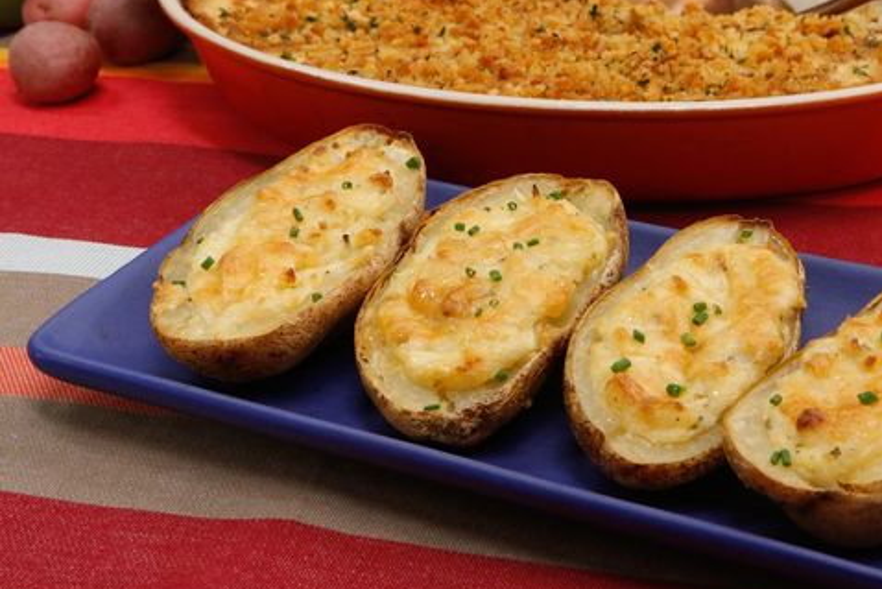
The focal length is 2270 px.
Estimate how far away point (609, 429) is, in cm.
70.5
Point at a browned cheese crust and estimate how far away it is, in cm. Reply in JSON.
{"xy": [519, 21], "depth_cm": 104.6}
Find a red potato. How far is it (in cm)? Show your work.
Position in the image: (52, 61)
Edges: (8, 63), (102, 61)
Apparent size = sqrt((102 - 8)^2 + (63 - 61)^2) = 94 px
Physical size ≈ 4.4 cm
Distance from the camera = focal length * physical size / apparent size = 2270 * 4.4 / 94 = 106.3 cm
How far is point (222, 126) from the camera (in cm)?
104.9
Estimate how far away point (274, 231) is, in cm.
79.6
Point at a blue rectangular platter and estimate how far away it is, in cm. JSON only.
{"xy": [554, 455], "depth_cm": 73.5}
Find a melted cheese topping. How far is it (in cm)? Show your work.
Position in the image: (290, 240)
Edges: (179, 329), (408, 152)
Apparent size = sqrt((408 - 179)^2 + (329 - 152)^2) = 289 px
Physical size ≈ 10.1 cm
Distance from the camera = focal length * physical size / apparent size = 2270 * 10.1 / 289 = 79.3 cm
